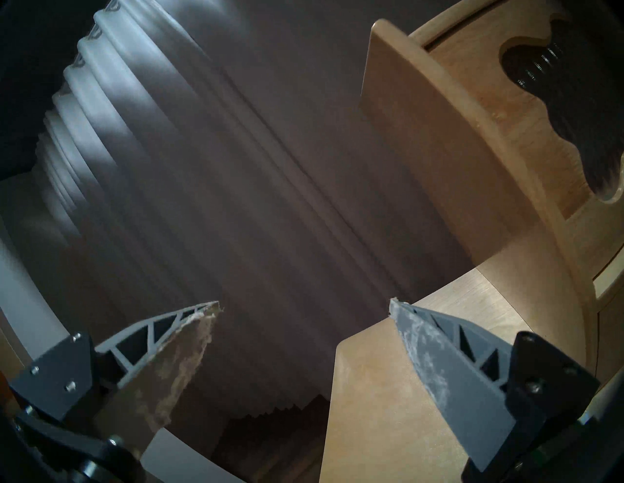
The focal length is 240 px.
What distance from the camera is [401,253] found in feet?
3.164

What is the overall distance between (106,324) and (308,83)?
6.614 feet

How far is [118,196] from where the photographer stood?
124.9 centimetres

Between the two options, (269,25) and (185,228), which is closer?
(269,25)

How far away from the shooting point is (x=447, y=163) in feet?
0.681

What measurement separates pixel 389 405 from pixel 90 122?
1.888m

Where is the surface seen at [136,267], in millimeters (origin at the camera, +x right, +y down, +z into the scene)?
(-1088, 174, 1391)

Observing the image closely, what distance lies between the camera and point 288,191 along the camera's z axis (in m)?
0.997

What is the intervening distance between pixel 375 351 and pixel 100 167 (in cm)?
170.1

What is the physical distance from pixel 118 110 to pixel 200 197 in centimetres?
70.6

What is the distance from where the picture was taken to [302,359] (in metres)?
1.294

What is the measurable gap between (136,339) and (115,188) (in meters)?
1.616

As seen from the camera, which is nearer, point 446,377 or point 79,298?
point 446,377

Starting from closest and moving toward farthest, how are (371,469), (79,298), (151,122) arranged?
(371,469) → (151,122) → (79,298)

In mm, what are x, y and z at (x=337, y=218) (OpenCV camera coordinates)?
(121, -88, 982)

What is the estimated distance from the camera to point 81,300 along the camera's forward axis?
1.437 m

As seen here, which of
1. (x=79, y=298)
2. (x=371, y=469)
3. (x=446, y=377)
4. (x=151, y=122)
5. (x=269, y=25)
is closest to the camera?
(x=446, y=377)

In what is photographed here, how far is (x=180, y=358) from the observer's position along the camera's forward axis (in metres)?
0.075

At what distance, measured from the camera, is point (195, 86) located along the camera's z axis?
94.9 cm

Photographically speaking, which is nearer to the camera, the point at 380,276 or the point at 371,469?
the point at 371,469

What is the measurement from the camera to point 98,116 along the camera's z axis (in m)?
1.110

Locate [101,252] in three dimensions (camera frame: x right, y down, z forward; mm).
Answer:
(-1432, 88, 1446)

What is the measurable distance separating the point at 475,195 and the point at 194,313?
229 millimetres
